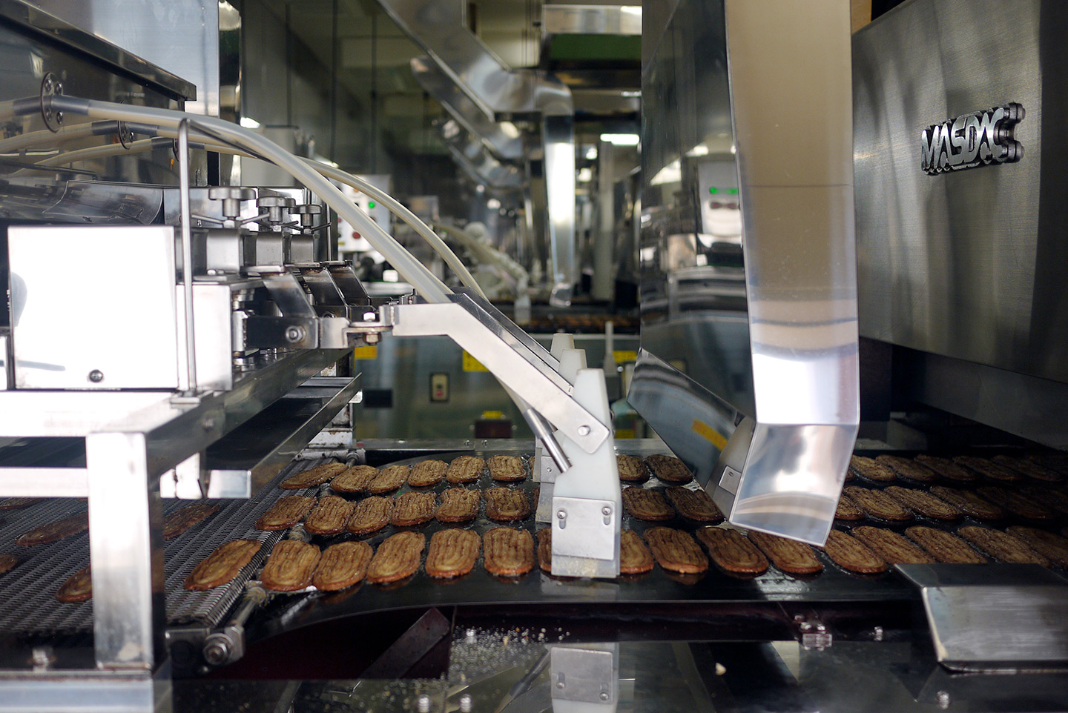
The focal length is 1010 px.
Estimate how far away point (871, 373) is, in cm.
133.9
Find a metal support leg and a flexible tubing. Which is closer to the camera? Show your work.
Metal support leg: pixel (126, 553), depth: about 65.0 cm
Flexible tubing: pixel (312, 164), depth: about 95.2 cm
Depths: 65.0 < 95.2
Closer: metal support leg
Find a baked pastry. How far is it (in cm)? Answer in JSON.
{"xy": [1002, 545], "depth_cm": 96.2}
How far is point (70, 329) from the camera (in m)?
0.75
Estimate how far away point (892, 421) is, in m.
1.40
